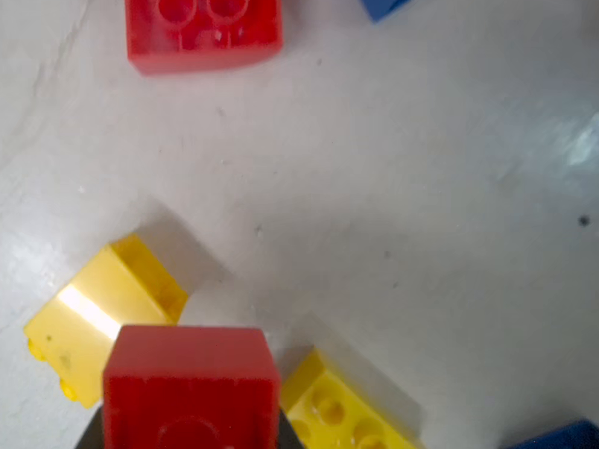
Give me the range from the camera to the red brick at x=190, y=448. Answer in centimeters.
~7.0cm.
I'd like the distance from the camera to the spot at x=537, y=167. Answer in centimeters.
~16.3cm.
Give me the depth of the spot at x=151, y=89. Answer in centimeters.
~14.0cm.
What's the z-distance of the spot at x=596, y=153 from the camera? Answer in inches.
~6.5in.
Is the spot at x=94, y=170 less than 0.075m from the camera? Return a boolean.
False
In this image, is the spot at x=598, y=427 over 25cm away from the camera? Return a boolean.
False
